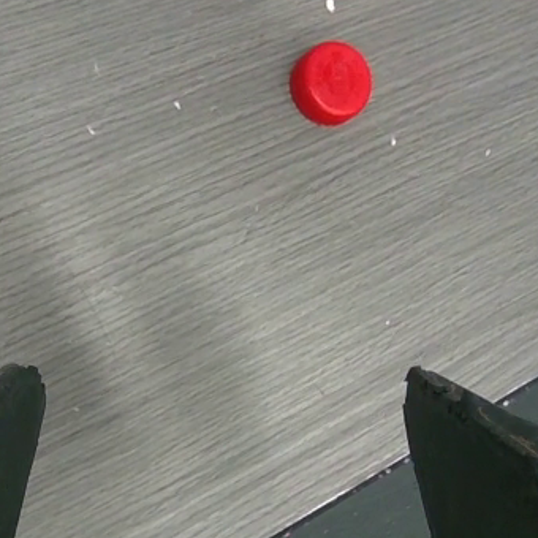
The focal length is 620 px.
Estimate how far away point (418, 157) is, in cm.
26.9
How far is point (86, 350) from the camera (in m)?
0.23
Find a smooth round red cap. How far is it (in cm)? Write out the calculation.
Position in the image: (333, 79)
Opposite edges: (301, 109), (363, 57)
Span in the image = sqrt((363 - 301)^2 + (109 - 57)^2) = 81 px
Actual span ≈ 3.3 cm
Distance = focal length * actual span / span in the image = 620 * 3.3 / 81 = 25.3 cm
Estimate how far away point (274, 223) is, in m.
0.25
